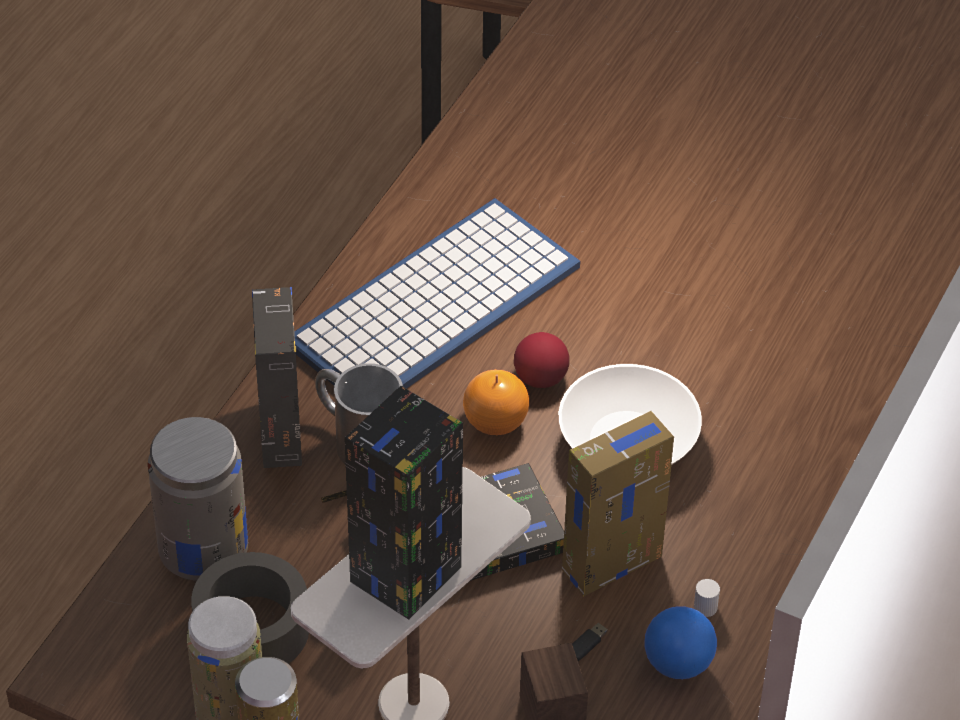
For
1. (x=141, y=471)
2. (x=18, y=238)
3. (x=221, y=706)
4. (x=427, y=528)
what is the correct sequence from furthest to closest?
1. (x=18, y=238)
2. (x=141, y=471)
3. (x=221, y=706)
4. (x=427, y=528)

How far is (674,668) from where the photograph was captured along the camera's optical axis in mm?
2433

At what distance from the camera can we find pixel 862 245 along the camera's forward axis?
285.3cm

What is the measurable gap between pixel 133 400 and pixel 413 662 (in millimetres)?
1398

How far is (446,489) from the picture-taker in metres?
2.179

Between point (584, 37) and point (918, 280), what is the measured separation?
0.515 meters

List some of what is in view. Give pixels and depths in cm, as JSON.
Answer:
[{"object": "jar", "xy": [220, 654], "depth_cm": 231.2}, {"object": "box", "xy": [616, 502], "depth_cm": 245.3}]

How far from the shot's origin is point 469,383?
8.707ft

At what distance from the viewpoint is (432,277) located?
2.789 m

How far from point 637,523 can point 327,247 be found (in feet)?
4.889

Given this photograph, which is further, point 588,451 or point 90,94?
point 90,94

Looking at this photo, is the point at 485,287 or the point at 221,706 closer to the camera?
the point at 221,706

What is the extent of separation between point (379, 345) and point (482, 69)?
45.5 centimetres

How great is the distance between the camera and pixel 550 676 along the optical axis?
2.386m

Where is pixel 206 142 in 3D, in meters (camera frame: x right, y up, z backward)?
(-0.416, 0.331, -4.053)

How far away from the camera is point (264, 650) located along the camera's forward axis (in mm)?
2442

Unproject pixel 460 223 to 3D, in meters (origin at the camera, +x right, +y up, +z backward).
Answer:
(-0.021, 0.146, -2.847)

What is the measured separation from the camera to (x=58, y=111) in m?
4.096
